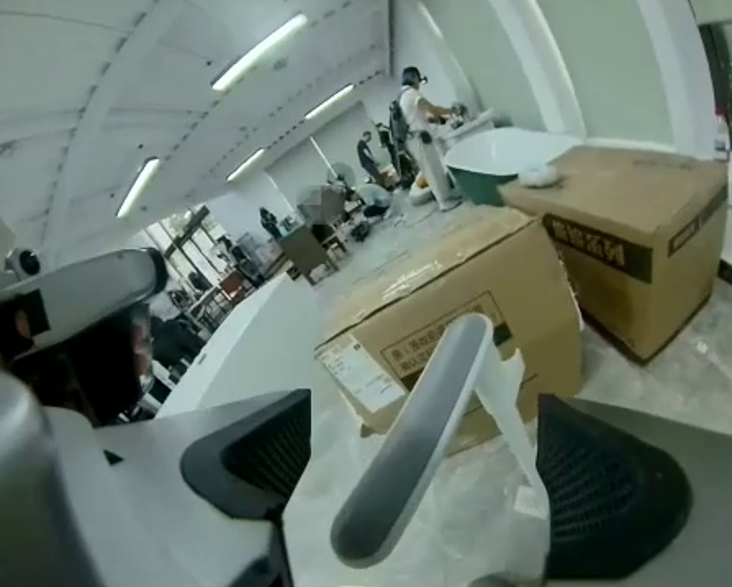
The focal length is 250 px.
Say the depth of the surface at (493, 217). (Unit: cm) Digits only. 48.0
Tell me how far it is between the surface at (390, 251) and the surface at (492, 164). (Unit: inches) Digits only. 56.3
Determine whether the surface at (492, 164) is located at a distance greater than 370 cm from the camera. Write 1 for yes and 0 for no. 0
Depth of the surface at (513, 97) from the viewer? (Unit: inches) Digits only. 58.3
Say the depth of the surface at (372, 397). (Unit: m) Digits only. 0.544
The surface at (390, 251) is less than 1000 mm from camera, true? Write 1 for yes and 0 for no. 0
